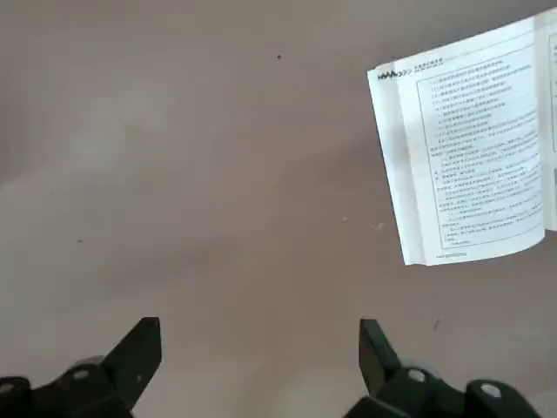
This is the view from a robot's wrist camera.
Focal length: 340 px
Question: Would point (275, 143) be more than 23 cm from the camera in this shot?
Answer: Yes

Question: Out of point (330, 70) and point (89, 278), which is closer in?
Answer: point (330, 70)

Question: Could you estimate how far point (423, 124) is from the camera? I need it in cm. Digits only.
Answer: 34.4

